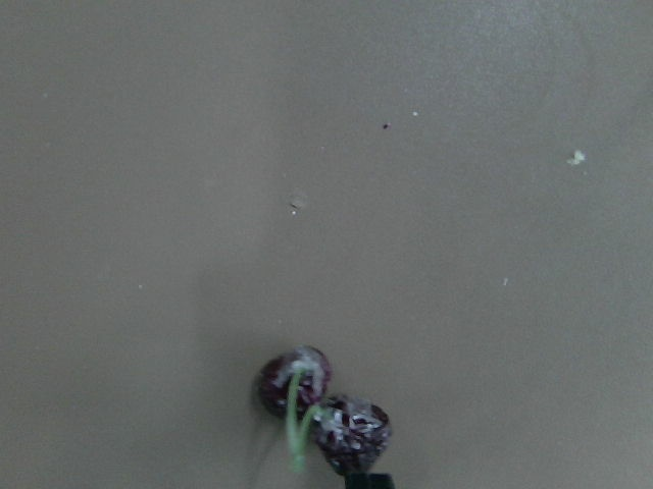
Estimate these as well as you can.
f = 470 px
camera depth of the cherries near <321, 408>: 16.9 cm.
pixel <363, 79> camera distance: 17.4 cm.
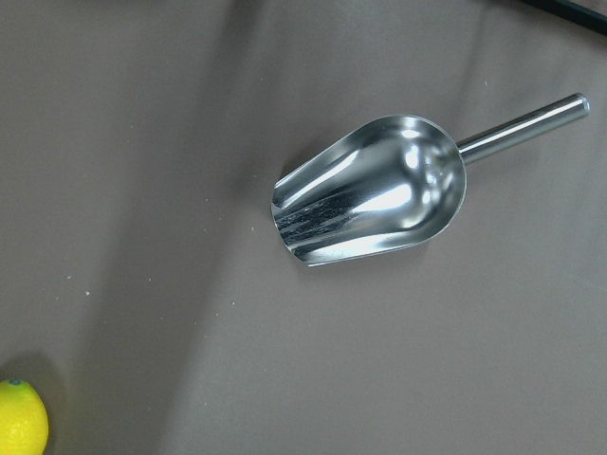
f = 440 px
camera depth of pixel <146, 290>: 35.7 cm.
the metal scoop near <379, 204> camera distance: 34.1 cm.
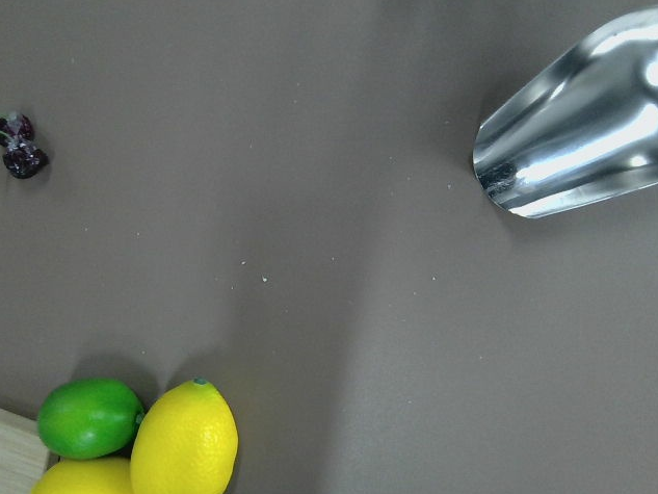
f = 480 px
camera depth of the metal scoop near <579, 134>: 29.7 cm.
pixel <537, 47> camera distance: 31.2 cm.
